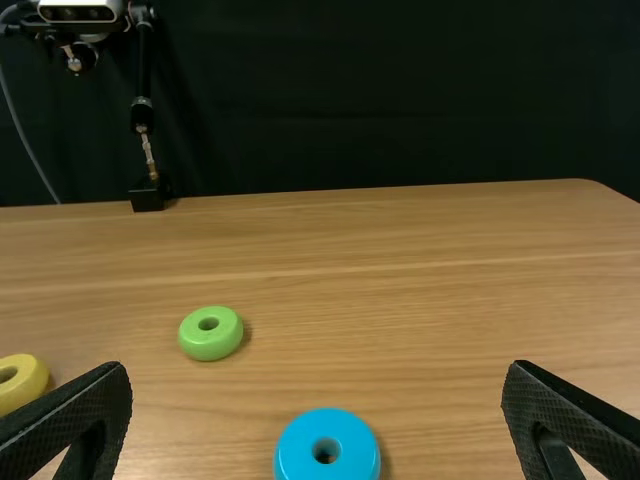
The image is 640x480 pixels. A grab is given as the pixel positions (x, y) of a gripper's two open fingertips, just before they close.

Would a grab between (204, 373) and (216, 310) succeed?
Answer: Yes

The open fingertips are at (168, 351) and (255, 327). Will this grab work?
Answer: Yes

